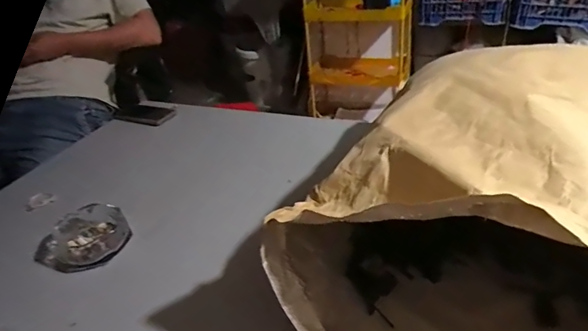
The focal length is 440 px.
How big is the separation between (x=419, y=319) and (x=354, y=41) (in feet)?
5.554

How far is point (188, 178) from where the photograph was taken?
4.372 feet

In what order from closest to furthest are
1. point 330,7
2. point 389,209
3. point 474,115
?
1. point 389,209
2. point 474,115
3. point 330,7

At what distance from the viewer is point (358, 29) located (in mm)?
1979

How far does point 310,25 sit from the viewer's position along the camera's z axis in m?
1.830

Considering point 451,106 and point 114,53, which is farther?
point 114,53

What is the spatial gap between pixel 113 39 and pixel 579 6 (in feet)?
5.461

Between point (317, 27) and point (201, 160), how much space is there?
2.865ft

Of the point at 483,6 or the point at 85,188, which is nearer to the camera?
the point at 85,188

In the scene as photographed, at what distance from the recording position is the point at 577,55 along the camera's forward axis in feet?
2.298

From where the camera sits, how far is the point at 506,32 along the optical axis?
1.704 meters

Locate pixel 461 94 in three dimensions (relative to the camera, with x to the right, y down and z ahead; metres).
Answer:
(0.219, -0.093, 0.577)

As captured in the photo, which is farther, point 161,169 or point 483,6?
point 483,6

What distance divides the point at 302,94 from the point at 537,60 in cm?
167.7

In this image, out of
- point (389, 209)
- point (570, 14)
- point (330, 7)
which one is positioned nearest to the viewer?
point (389, 209)

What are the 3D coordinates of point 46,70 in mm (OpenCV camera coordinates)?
(-732, -280, 1298)

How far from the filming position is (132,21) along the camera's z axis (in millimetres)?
1562

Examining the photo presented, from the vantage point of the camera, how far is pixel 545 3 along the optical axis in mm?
1594

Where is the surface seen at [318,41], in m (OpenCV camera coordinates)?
(0.108, -0.542, 1.925)

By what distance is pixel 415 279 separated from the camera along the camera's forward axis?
574 mm

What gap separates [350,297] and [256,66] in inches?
85.30

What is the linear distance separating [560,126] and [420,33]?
5.537 ft

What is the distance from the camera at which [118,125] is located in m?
1.204
